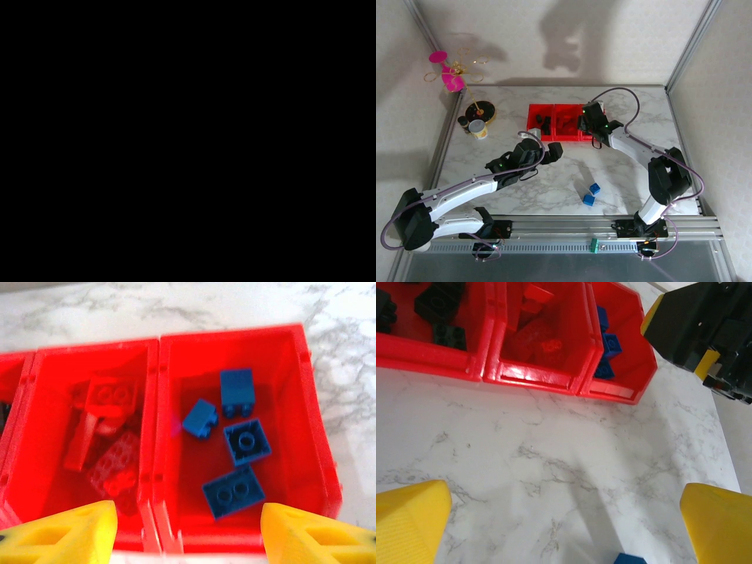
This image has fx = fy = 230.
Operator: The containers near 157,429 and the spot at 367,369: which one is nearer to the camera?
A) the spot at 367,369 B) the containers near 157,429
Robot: B) the containers near 157,429
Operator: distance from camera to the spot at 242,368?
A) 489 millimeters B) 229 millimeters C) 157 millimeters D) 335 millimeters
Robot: B) 229 millimeters
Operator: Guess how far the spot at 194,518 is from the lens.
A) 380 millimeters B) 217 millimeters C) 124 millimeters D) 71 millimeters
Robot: B) 217 millimeters
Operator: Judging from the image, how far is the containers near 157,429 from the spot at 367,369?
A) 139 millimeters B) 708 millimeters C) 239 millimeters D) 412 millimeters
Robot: C) 239 millimeters
